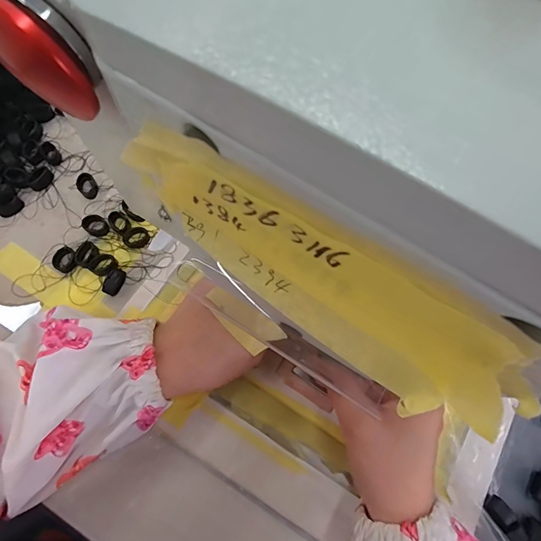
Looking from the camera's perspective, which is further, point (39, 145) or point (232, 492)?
point (39, 145)

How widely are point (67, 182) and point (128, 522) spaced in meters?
0.27

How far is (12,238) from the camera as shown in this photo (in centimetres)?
29.9

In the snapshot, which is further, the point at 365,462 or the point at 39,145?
the point at 39,145

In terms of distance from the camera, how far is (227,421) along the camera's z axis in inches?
10.47

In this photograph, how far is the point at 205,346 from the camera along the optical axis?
0.770 ft

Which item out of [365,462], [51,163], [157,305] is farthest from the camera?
[51,163]

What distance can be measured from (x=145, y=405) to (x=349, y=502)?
0.16 m

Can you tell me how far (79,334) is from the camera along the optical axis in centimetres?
22.8

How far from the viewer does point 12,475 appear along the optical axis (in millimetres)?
197

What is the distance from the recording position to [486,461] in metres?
0.27

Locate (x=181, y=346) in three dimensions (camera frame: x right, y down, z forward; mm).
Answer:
(-58, 49, 236)

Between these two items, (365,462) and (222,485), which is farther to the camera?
(222,485)

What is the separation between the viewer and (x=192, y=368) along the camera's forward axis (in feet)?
0.76

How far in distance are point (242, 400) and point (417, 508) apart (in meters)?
0.13

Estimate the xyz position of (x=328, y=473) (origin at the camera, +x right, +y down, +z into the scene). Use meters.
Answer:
(0.042, 0.146, 0.262)

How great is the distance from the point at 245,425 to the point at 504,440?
19.8 cm

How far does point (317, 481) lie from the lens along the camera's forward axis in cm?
26.1

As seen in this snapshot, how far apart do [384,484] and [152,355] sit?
0.16 m

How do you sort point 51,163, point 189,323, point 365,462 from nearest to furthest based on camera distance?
point 365,462 < point 189,323 < point 51,163

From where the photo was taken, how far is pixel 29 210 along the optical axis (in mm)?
307

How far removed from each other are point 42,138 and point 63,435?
0.26 meters

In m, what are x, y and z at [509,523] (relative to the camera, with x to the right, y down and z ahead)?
(0.165, 0.174, 0.250)
